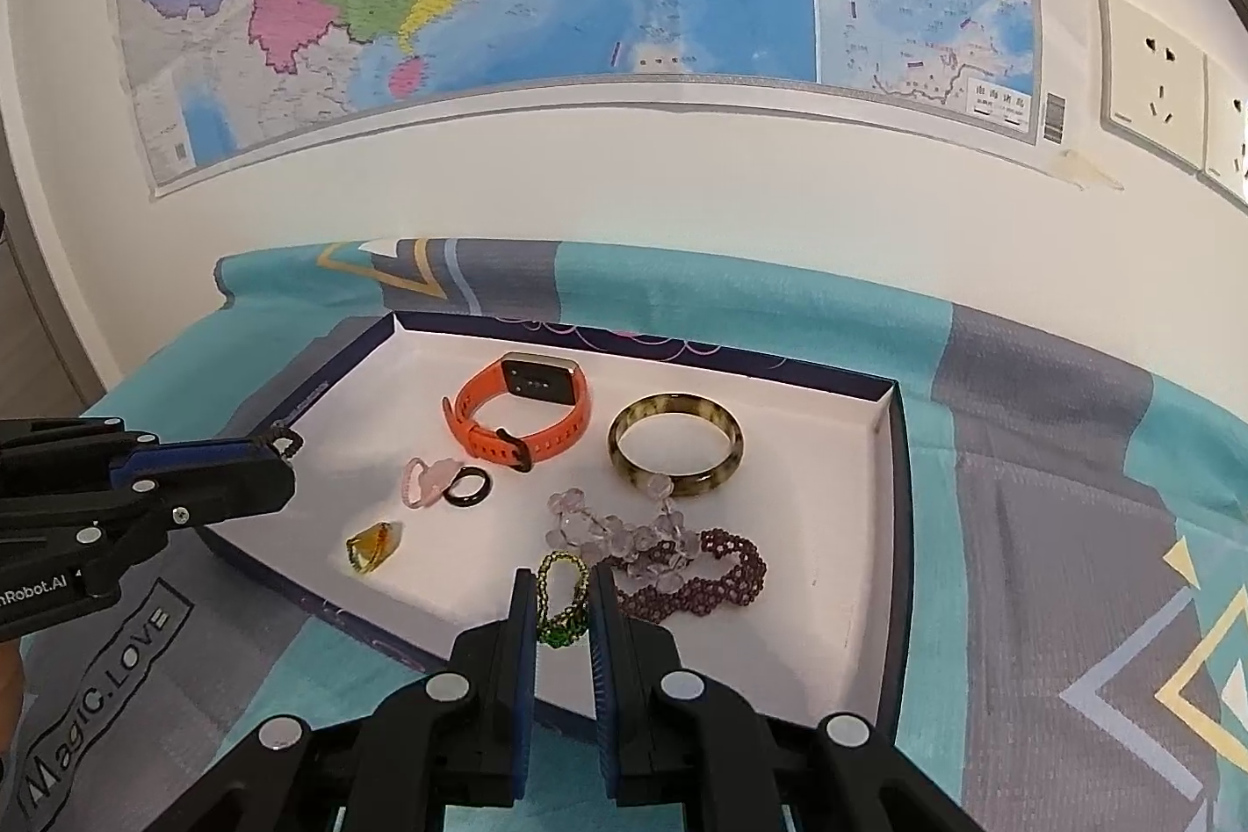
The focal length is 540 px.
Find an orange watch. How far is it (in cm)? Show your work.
Location: (522, 374)
Endpoints: (463, 446), (582, 373)
Span in the image = √((582 - 463)² + (446 - 373)²) = 140 px
True span ≈ 6.8 cm
Distance from the camera = focal length · true span / span in the image = 540 · 6.8 / 140 = 26.2 cm
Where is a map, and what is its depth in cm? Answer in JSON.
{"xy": [239, 61], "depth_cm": 34.7}
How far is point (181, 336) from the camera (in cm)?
45.9
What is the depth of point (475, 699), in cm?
7.8
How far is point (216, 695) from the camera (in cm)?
17.3
